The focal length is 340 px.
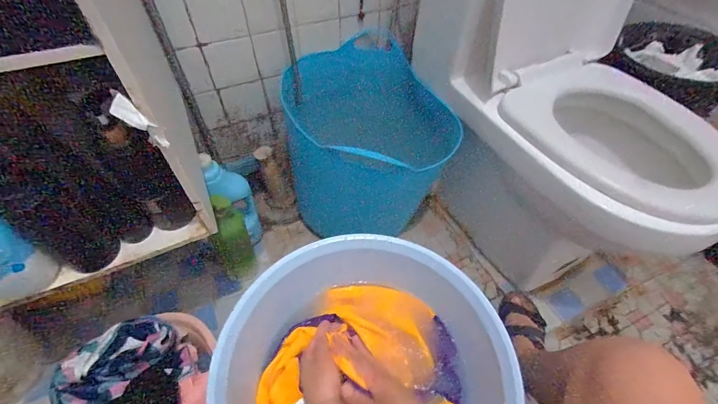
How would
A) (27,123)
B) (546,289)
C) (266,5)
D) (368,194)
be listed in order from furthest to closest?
(368,194), (546,289), (266,5), (27,123)

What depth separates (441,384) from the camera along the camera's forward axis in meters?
0.524

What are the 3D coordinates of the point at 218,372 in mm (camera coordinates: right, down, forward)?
(-181, 220, 443)

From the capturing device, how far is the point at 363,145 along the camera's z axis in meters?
1.022

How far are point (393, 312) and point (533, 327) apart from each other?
0.381 meters

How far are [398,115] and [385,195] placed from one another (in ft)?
0.776

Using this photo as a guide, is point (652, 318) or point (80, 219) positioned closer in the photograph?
point (80, 219)

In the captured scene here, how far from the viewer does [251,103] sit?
0.922 meters

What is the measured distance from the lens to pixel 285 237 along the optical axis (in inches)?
39.01

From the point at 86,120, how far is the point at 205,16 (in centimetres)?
39.2

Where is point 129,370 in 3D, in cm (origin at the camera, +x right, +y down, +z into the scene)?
(-39.3, 28.8, 58.7)

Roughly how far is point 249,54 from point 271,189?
0.357 meters

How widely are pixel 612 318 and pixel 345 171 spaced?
78.4cm

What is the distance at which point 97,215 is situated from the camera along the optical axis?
1.665ft

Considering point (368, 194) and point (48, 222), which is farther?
point (368, 194)

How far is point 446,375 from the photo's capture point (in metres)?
0.531

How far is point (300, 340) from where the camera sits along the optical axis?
566 millimetres

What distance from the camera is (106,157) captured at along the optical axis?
0.508m

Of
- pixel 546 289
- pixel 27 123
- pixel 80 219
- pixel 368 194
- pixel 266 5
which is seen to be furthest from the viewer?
pixel 368 194

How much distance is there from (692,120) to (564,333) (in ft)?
1.655

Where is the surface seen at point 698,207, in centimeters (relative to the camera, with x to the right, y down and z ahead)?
(64.6, 1.0, 65.2)

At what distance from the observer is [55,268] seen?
503 millimetres

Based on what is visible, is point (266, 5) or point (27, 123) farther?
point (266, 5)
